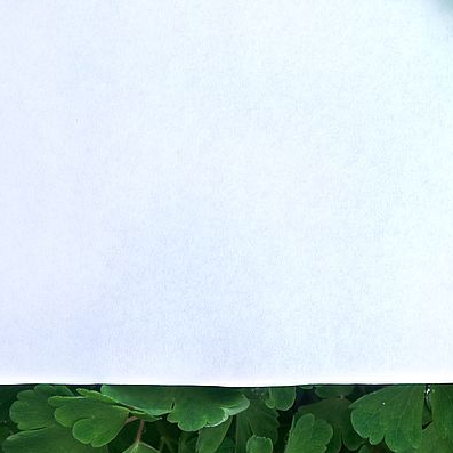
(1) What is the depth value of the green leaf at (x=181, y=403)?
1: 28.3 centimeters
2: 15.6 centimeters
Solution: 1: 28.3 centimeters
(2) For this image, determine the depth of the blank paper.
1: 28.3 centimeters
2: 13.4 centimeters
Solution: 1: 28.3 centimeters
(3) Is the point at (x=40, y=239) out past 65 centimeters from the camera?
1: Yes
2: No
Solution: 2: No
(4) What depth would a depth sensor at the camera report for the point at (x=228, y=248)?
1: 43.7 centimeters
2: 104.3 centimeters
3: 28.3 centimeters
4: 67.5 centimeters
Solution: 3: 28.3 centimeters
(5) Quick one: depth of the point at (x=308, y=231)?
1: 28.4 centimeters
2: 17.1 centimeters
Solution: 1: 28.4 centimeters
